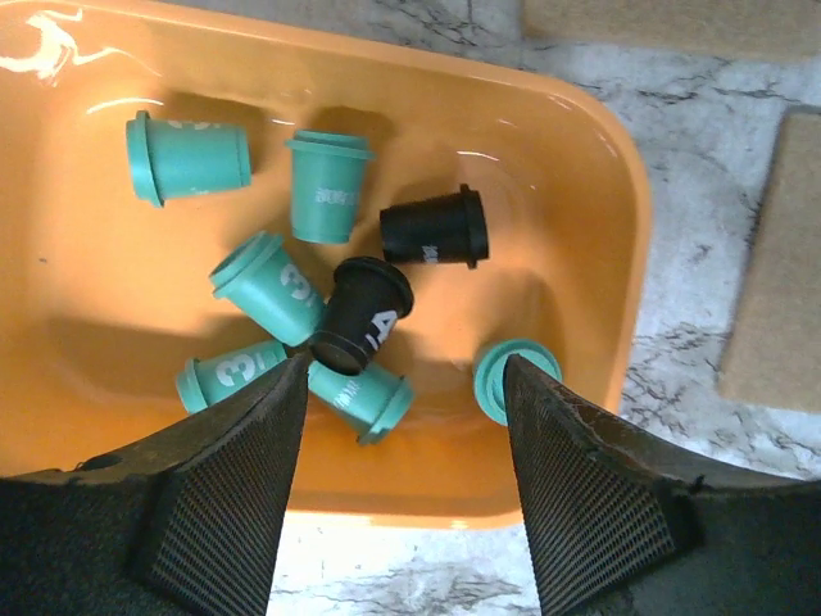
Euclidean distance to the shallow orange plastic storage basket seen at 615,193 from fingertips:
108 mm
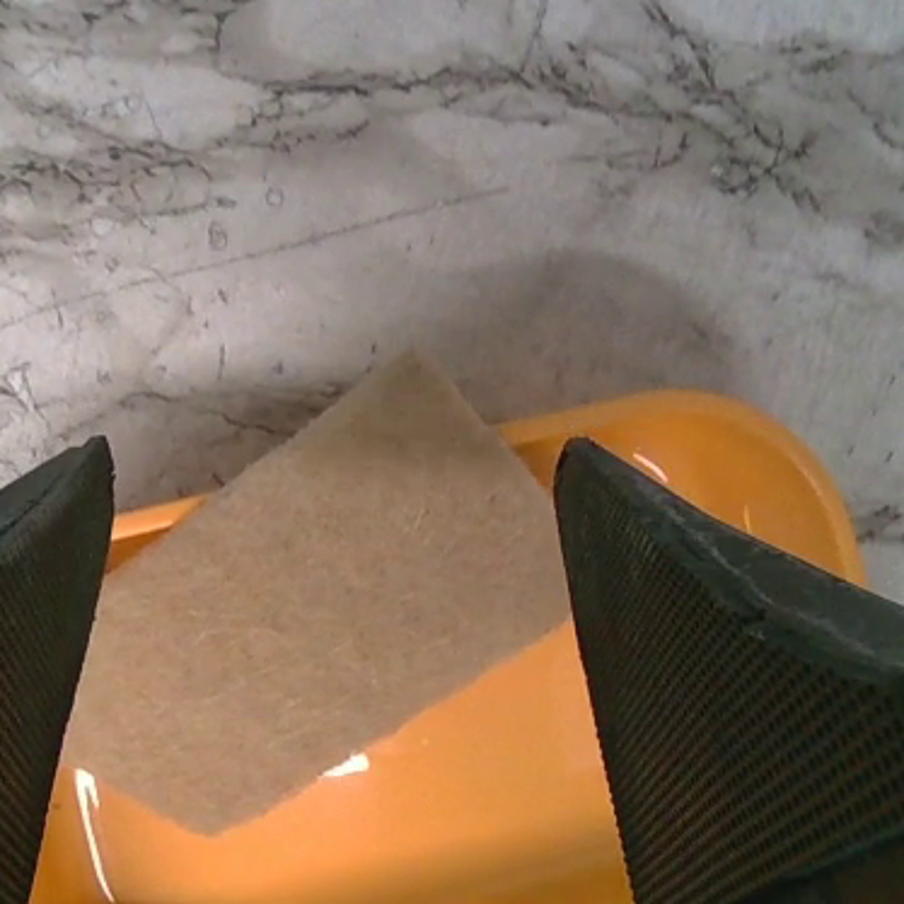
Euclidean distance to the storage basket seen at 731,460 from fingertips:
162 mm
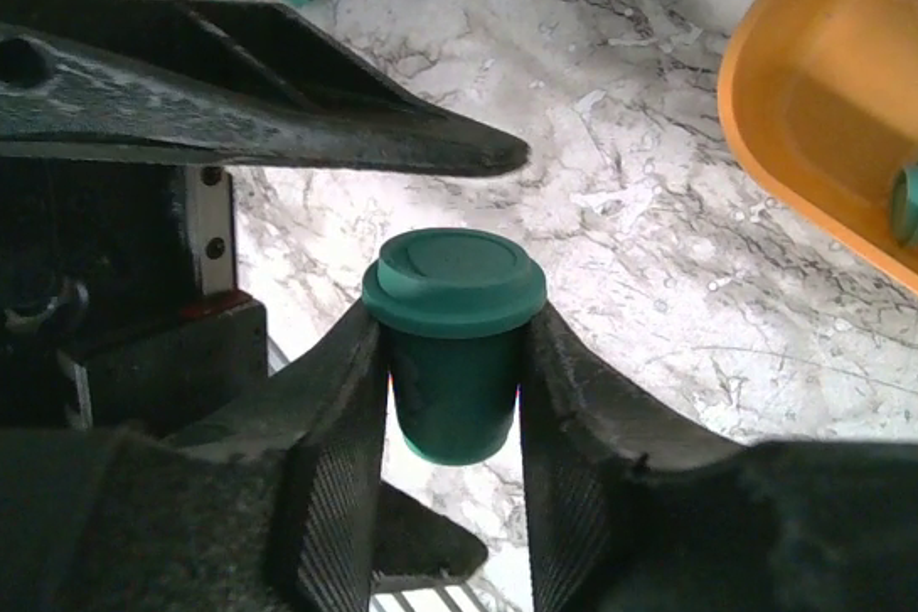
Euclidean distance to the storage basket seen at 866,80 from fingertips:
238 mm
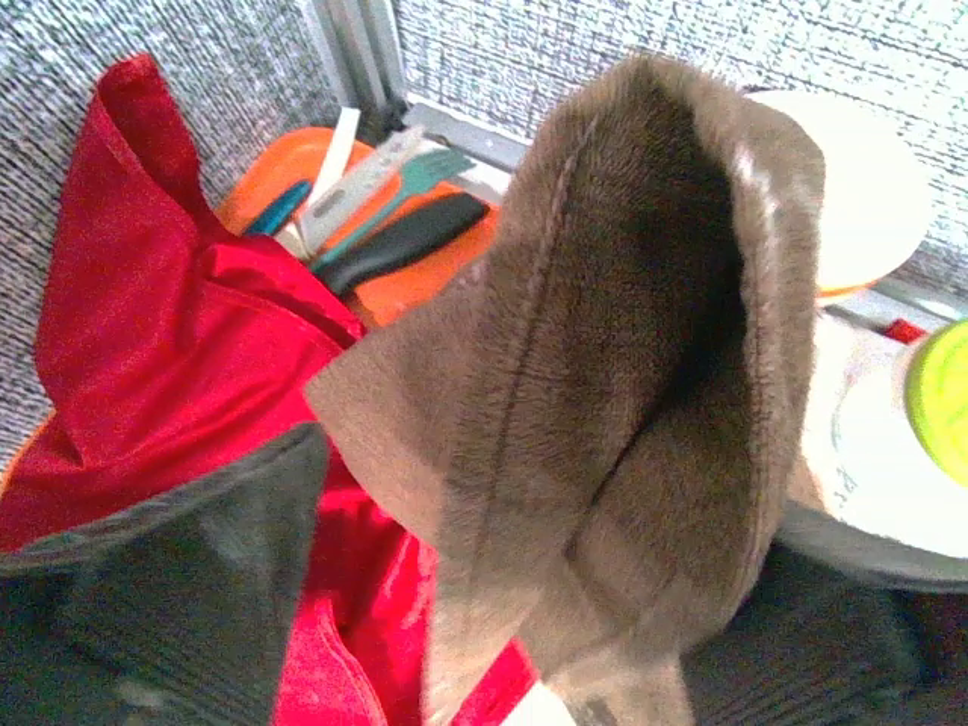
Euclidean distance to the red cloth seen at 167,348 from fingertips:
248 mm
